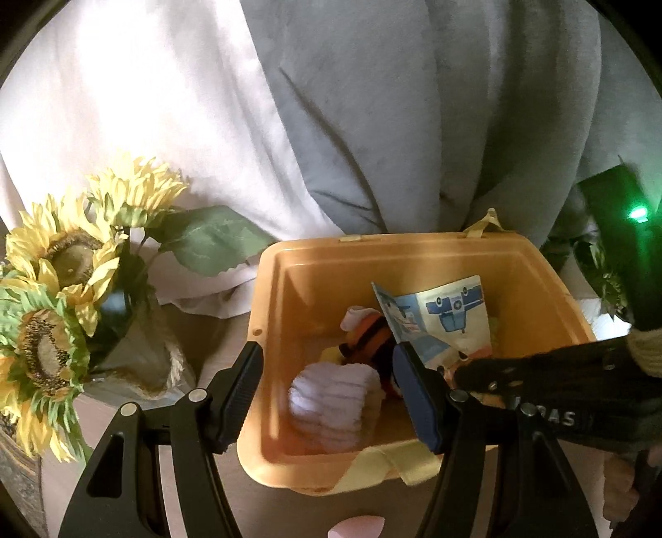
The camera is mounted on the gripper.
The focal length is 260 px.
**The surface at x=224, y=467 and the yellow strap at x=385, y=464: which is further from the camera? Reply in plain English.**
The farther one is the surface at x=224, y=467.

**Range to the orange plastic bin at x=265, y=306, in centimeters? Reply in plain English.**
17.7 cm or so.

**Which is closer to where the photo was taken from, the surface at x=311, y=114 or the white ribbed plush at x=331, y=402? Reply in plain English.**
The white ribbed plush at x=331, y=402 is nearer the lens.

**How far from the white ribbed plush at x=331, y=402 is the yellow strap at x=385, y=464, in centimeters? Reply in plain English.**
Roughly 6.8 cm in a straight line.

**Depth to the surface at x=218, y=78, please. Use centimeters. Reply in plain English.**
I'd say 14.7 cm.

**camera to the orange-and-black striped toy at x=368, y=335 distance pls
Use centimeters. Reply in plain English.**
That's 21.1 cm.

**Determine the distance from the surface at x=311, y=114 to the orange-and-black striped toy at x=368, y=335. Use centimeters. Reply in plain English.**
I'd say 21.8 cm.

